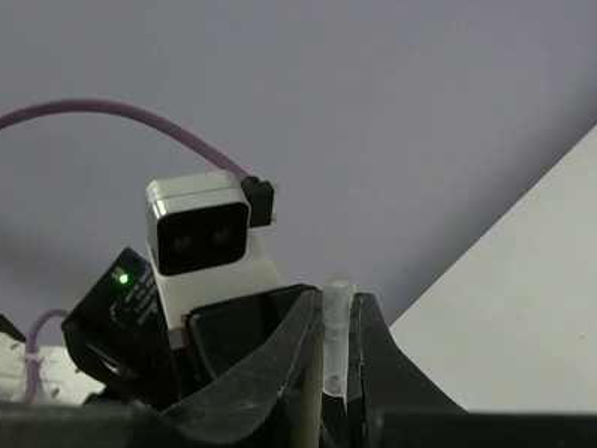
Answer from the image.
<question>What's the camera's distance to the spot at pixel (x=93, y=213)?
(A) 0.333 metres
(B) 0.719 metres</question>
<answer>B</answer>
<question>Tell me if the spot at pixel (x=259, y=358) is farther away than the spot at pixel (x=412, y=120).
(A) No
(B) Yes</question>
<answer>A</answer>
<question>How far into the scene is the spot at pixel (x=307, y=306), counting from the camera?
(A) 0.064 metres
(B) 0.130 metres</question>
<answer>B</answer>
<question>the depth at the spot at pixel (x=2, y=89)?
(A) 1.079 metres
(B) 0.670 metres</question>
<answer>B</answer>
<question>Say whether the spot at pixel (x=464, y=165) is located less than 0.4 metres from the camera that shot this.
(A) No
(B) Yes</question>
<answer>A</answer>
